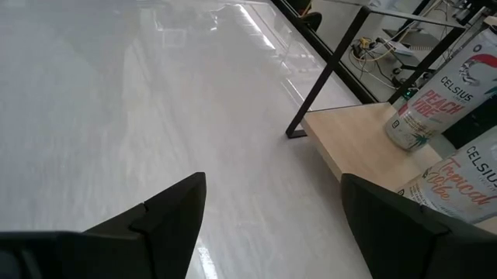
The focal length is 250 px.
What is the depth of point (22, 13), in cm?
34.1
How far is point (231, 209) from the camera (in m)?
0.261
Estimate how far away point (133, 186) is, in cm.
24.3
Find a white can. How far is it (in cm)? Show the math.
Location: (461, 86)
Edges: (435, 75), (469, 111)
Size in pixels = √((469 − 435)² + (111 − 75)²) = 50 px
True size ≈ 5.5 cm
Distance = focal length × true size ÷ size in pixels = 250 × 5.5 ÷ 50 = 27.5 cm
